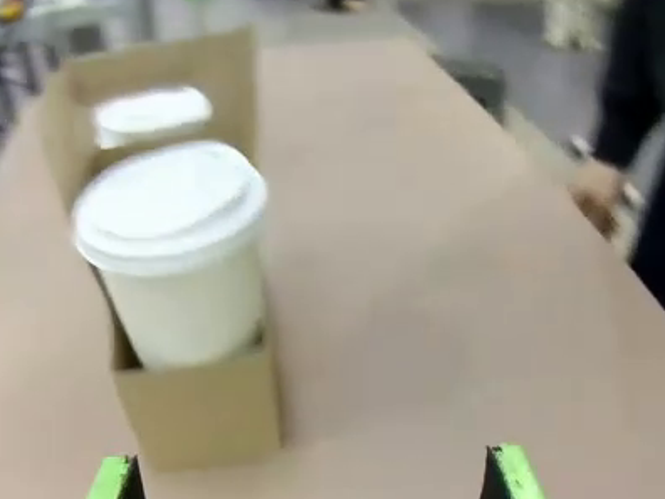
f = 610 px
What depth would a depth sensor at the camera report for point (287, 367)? Roughly 40.9 cm.
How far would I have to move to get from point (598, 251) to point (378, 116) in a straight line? About 32.2 cm apart.
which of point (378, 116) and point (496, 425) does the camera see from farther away Point (378, 116) is more distant.
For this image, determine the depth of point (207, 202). Depth: 26.1 cm.
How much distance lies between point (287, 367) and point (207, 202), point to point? 18.0 cm or so.
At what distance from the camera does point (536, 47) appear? The depth is 374.7 cm.
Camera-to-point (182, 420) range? It's 31.9 cm away.
